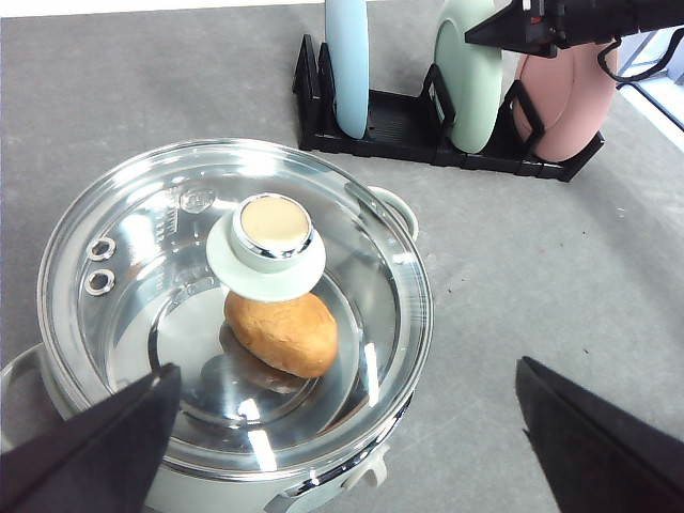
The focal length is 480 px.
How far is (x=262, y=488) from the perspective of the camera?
0.259 metres

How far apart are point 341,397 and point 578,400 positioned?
0.313m

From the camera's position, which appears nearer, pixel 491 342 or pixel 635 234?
pixel 491 342

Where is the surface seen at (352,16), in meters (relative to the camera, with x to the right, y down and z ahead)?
(-0.003, -0.221, 0.451)

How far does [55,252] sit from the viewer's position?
28.6 centimetres

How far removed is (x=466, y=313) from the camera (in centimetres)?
53.2

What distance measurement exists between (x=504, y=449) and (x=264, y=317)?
27.0 cm

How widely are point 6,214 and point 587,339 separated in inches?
24.03

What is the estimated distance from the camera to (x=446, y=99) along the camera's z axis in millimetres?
633

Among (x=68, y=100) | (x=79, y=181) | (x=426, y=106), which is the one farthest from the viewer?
(x=426, y=106)

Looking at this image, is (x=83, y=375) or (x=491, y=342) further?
(x=491, y=342)

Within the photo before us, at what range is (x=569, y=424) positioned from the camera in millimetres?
98

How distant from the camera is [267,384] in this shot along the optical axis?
0.394 m

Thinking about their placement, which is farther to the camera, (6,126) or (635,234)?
(635,234)

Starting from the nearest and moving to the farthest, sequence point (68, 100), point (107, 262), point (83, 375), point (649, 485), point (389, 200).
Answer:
point (649, 485), point (83, 375), point (107, 262), point (389, 200), point (68, 100)

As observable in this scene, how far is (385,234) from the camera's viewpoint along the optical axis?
38.7 centimetres

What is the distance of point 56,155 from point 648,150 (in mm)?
899

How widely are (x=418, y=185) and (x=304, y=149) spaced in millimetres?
154

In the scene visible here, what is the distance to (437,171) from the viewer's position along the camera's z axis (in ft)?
2.161

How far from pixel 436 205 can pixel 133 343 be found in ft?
1.285

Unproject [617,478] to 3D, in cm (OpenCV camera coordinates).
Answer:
(4.5, 3.8, 8.4)

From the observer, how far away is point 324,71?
58.7 cm

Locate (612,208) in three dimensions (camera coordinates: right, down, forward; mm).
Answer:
(381, -70, 724)
